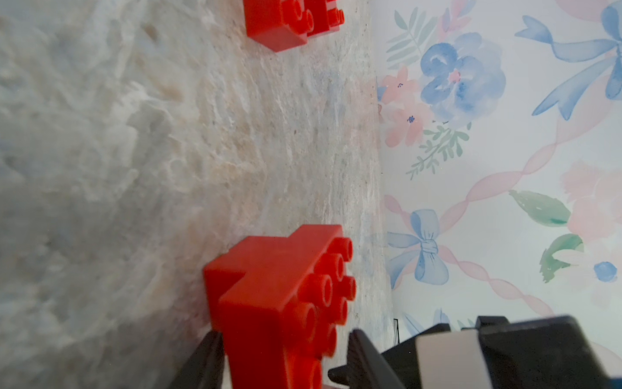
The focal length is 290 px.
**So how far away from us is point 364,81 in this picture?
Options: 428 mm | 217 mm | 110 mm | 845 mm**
428 mm

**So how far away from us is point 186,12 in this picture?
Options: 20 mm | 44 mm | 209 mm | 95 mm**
95 mm

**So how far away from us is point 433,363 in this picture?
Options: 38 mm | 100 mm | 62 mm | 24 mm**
100 mm

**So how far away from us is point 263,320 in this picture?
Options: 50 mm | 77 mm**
77 mm

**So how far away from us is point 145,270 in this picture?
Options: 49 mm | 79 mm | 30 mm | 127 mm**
79 mm

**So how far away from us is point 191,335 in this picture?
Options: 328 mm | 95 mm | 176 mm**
95 mm

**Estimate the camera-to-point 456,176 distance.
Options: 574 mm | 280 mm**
574 mm

